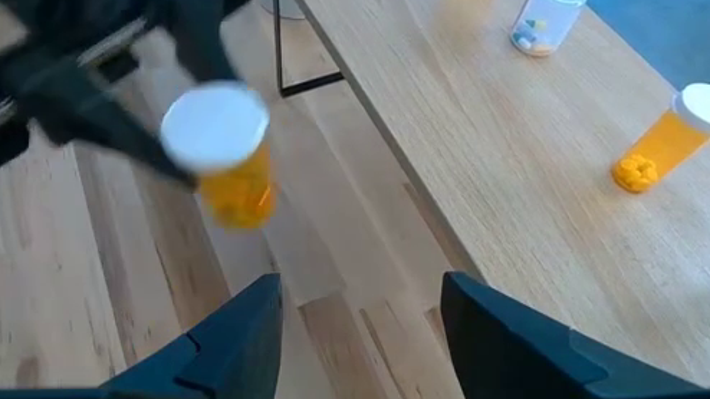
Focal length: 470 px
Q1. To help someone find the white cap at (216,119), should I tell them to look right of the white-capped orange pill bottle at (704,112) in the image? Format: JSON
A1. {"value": "no"}

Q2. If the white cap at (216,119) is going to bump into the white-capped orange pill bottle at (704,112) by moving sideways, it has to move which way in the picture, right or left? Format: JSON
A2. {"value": "right"}

